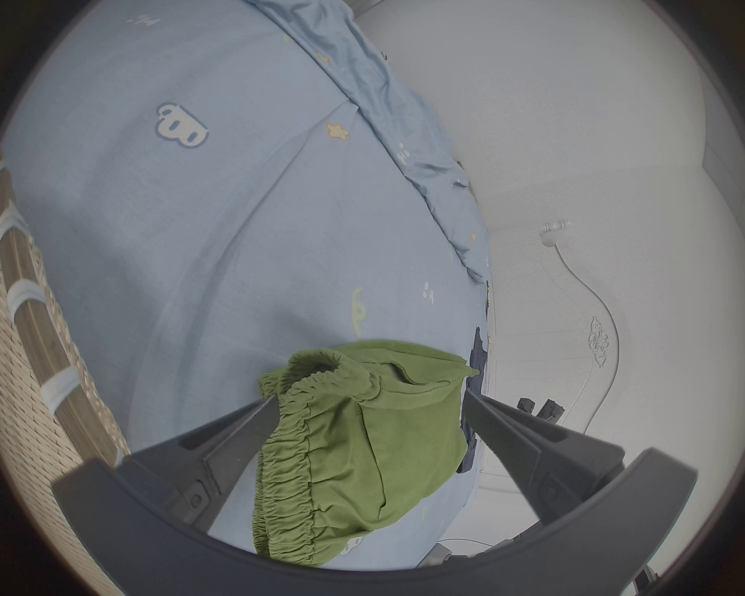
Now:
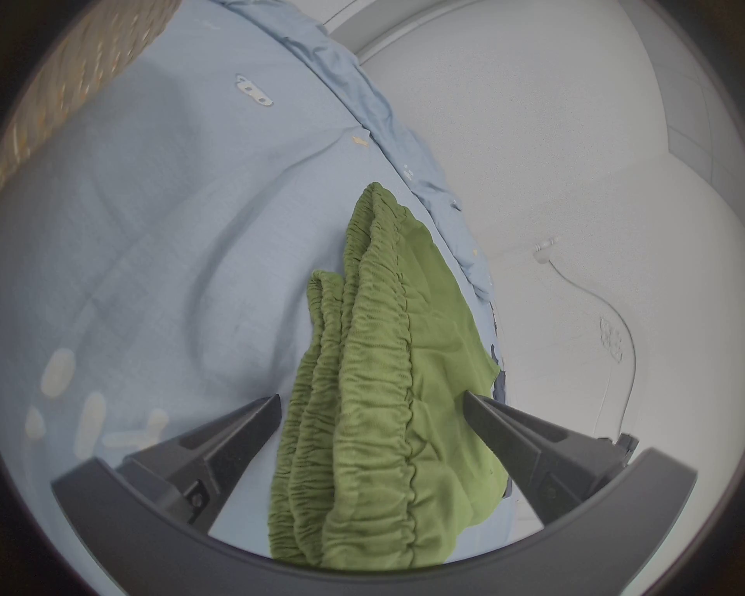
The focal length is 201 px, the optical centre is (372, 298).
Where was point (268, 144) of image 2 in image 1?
[198, 223]
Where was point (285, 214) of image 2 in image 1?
[229, 319]
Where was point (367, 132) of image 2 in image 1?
[354, 108]
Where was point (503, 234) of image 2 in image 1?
[513, 205]
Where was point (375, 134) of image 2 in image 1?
[364, 110]
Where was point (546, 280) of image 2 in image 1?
[548, 265]
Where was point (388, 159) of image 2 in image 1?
[380, 139]
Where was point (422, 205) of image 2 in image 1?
[417, 190]
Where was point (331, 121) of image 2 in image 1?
[297, 116]
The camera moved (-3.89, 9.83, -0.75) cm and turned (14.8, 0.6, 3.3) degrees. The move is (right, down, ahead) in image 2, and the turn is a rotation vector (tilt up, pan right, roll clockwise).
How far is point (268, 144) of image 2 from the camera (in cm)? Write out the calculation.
In image 1: (198, 223)
Lens distortion: too large to triangulate
Depth by eye ≈ 11.5 cm
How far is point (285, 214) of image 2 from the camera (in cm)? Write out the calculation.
In image 1: (229, 319)
Lens distortion: too large to triangulate
Depth by eye ≈ 11.2 cm
